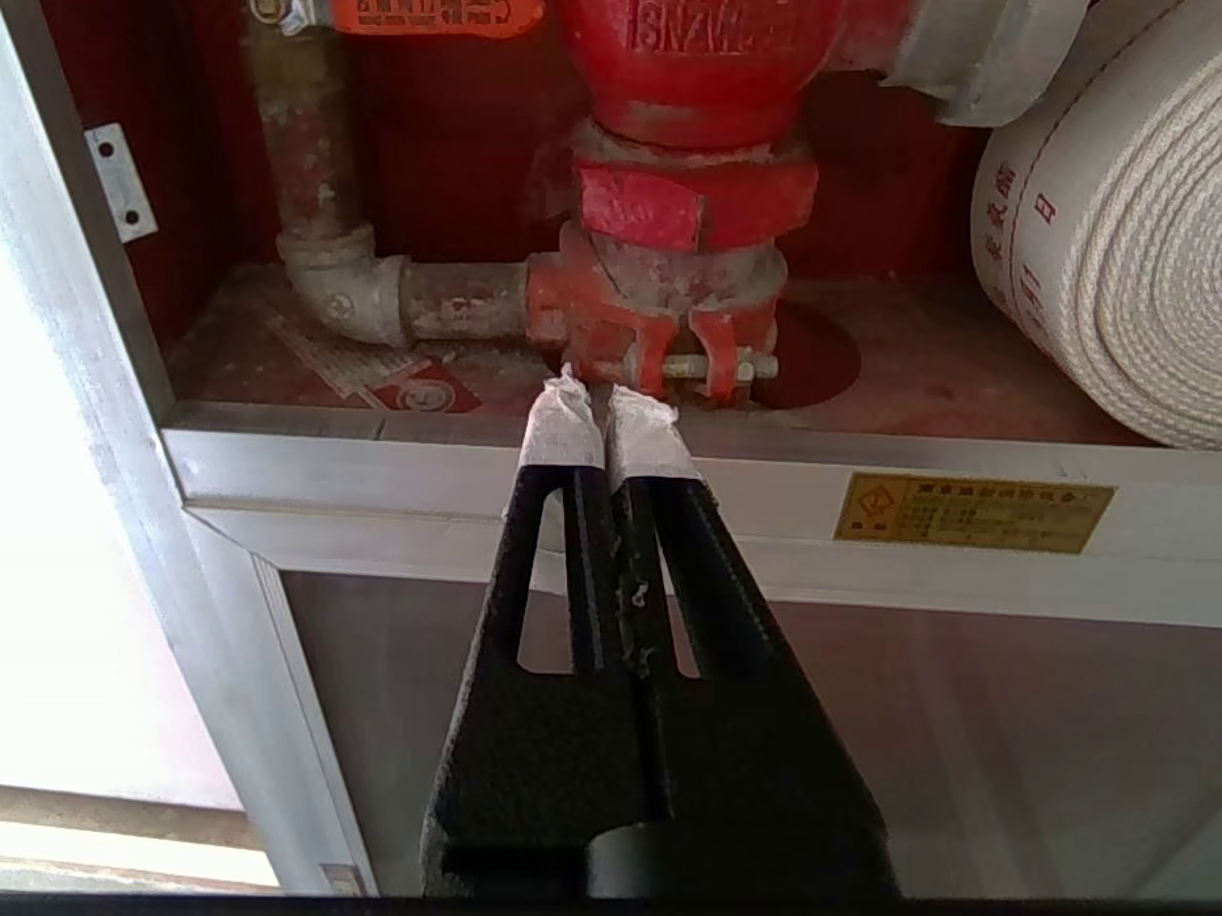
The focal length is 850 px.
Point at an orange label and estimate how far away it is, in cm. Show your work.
Position in the image: (971, 512)
Edge pixels: (842, 504), (1100, 519)
Size in the image = √((1100 - 842)² + (519 - 504)²) = 258 px
Real size ≈ 9.2 cm
Depth = focal length · real size / size in the image = 850 · 9.2 / 258 = 30.3 cm
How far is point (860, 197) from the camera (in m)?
0.392
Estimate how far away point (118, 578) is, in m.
0.753
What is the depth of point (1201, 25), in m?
0.251
